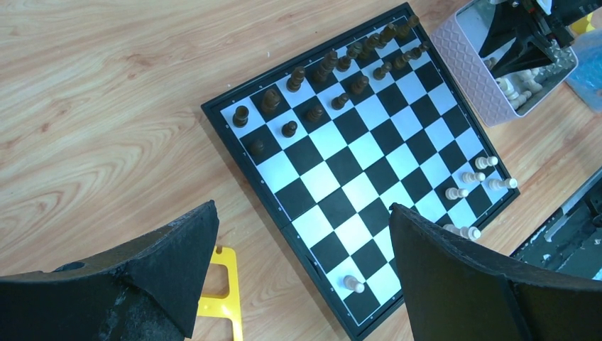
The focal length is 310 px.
Need depth of pixel (483,46) from the camera.
(A) 62.6 centimetres
(B) 43.7 centimetres
Answer:
B
Need depth of pixel (184,295) from the camera.
(A) 17.3 centimetres
(B) 4.1 centimetres
(C) 6.6 centimetres
(D) 10.7 centimetres
Answer:
D
Need depth of pixel (422,271) from the camera.
(A) 15.6 centimetres
(B) 10.8 centimetres
Answer:
B
Need depth of pixel (77,167) from the camera.
(A) 30.5 centimetres
(B) 18.3 centimetres
Answer:
A
Need depth of pixel (456,168) from the camera.
(A) 26.2 centimetres
(B) 64.2 centimetres
(C) 41.0 centimetres
(D) 100.4 centimetres
Answer:
C
Need depth of pixel (222,247) from the camera.
(A) 17.9 centimetres
(B) 104.3 centimetres
(C) 32.2 centimetres
(D) 58.0 centimetres
Answer:
C
